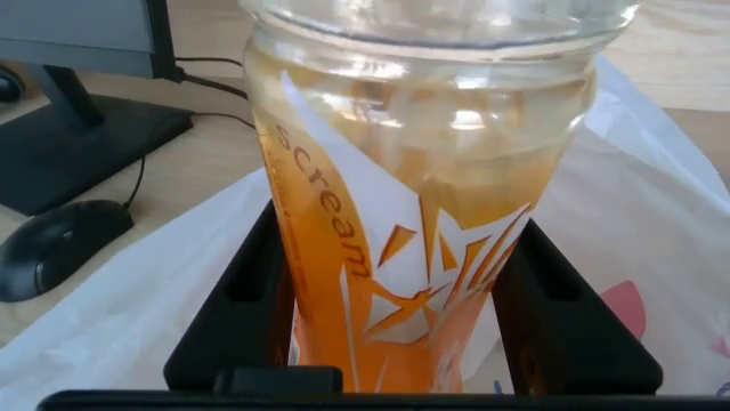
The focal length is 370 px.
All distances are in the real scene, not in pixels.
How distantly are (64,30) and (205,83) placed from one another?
20.8cm

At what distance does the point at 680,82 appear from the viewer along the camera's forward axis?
0.296 meters

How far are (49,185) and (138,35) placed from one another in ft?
0.549

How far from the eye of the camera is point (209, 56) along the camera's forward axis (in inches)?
17.62

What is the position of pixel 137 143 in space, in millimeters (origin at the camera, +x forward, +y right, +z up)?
(324, -197, 54)

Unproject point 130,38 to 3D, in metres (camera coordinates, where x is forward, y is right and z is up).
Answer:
(0.202, -0.127, 0.091)

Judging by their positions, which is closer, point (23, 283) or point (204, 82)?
point (23, 283)

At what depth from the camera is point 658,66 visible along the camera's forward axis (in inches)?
11.76

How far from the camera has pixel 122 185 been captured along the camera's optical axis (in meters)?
0.293

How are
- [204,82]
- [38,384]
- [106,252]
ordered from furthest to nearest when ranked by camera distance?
[204,82], [106,252], [38,384]

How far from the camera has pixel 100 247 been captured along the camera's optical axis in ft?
0.776

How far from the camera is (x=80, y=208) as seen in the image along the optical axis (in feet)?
0.801

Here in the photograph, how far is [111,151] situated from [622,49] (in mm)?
436

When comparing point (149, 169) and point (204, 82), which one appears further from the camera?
point (204, 82)

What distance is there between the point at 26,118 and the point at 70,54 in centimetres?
22.3

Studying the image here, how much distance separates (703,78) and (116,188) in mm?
465

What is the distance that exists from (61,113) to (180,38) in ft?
0.537

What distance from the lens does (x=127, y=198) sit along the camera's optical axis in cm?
27.9

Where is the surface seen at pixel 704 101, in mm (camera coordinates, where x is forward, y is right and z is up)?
(296, 271, 83)

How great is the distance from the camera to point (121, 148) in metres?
0.319

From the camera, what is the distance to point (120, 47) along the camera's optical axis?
0.207 metres

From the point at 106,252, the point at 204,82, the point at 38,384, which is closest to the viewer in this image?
the point at 38,384

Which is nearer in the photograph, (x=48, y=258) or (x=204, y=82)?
(x=48, y=258)
